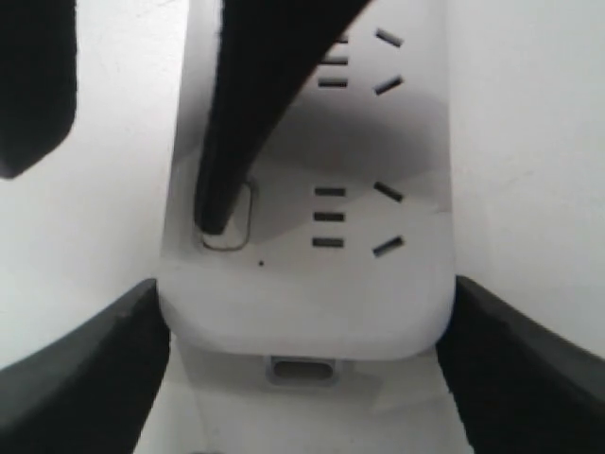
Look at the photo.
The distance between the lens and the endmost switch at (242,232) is 102 mm.
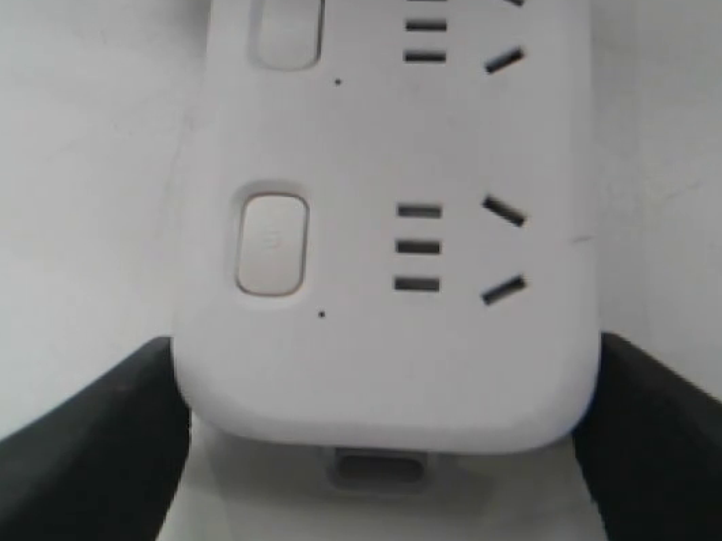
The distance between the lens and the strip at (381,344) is 99 mm.
